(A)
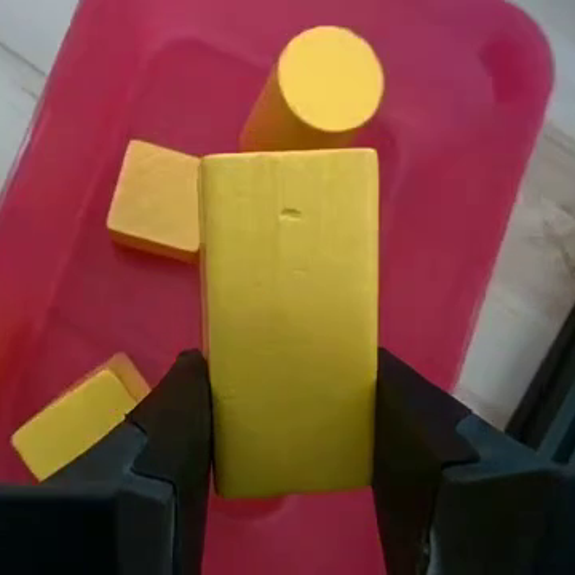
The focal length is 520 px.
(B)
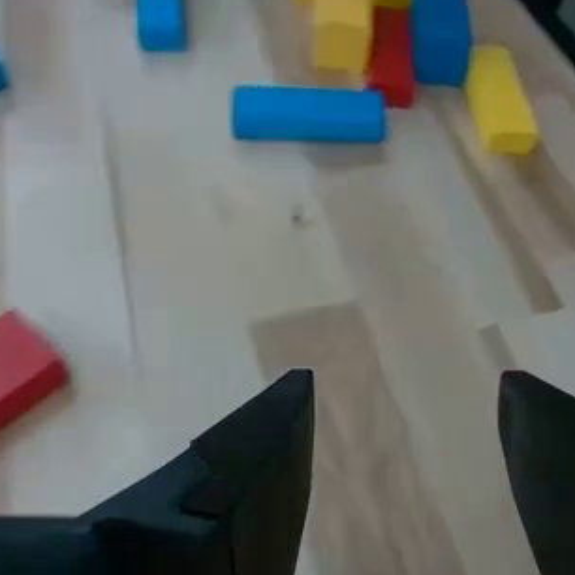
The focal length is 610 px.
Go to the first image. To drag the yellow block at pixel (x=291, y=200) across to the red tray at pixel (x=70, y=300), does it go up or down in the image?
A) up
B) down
B
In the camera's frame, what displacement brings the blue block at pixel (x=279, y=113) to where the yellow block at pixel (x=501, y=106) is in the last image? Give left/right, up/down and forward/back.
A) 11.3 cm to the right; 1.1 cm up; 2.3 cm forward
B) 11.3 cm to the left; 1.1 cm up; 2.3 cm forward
A
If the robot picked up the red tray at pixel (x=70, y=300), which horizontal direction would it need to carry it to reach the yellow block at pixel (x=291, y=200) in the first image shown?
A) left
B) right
B
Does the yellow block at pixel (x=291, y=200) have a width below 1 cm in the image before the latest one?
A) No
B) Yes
A
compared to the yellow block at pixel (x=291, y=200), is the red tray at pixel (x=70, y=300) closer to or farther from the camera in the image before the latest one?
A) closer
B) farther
B
